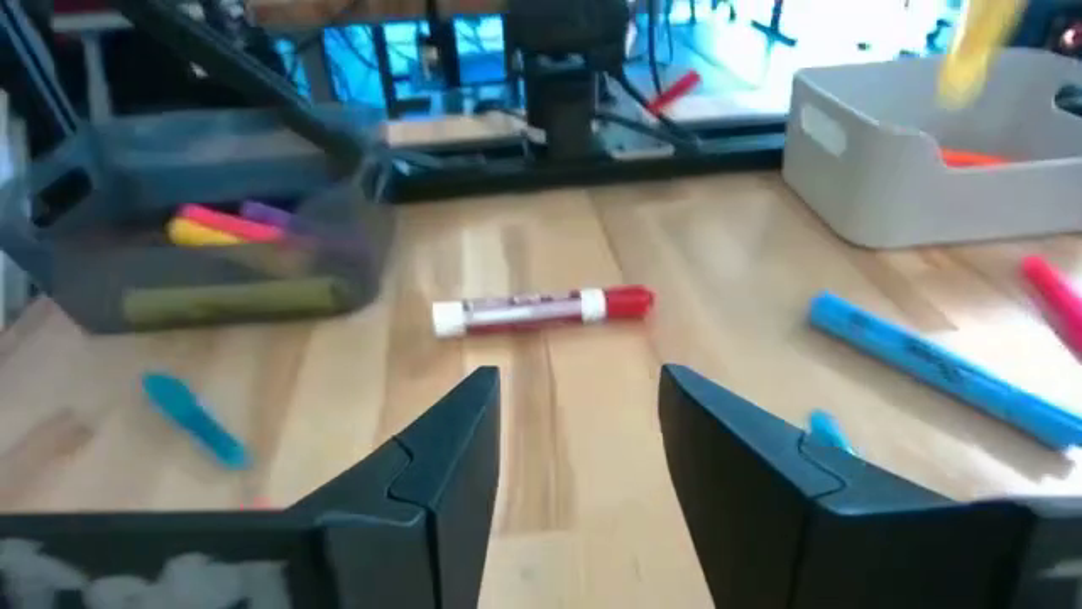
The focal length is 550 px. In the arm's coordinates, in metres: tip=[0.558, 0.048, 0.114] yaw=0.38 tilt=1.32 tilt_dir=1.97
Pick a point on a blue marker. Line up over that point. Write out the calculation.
Blue marker: at (934, 371)
Going straight down, the gripper lands: below the image
Gap right in the image ≈ 0.166 m
Gap up in the image ≈ 0.110 m
Image right, in the arm's axes = (cos(yaw), sin(yaw)) = (cos(0.38), sin(0.38)) = (0.929, 0.371)
Image up, in the arm's axes = (-sin(yaw), cos(yaw)) = (-0.371, 0.929)
Move = gap right · image right + gap up · image up = 0.166 · (0.929, 0.371) + 0.110 · (-0.371, 0.929) = (0.113, 0.164) m
Target = tip + move = (0.558, 0.048) + (0.113, 0.164) = (0.671, 0.212) m
Distance to move = √(0.113² + 0.164²) = 0.199 m
Lined up before moving (within 0.02 m)? 0.199 ≥ 0.02, so no
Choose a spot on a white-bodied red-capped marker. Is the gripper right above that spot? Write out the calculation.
White-bodied red-capped marker: at (541, 308)
Going straight down, the gripper lands: below the image
Gap right in the image ≈ -0.016 m
Gap up in the image ≈ 0.162 m
Image right, in the arm's axes = (cos(yaw), sin(yaw)) = (cos(0.38), sin(0.38)) = (0.929, 0.371)
Image up, in the arm's axes = (-sin(yaw), cos(yaw)) = (-0.371, 0.929)
Move = gap right · image right + gap up · image up = -0.016 · (0.929, 0.371) + 0.162 · (-0.371, 0.929) = (-0.075, 0.145) m
Target = tip + move = (0.558, 0.048) + (-0.075, 0.145) = (0.483, 0.193) m
Distance to move = √((-0.075)² + 0.145²) = 0.163 m
Lined up (within 0.02 m)? 0.163 ≥ 0.02, so no
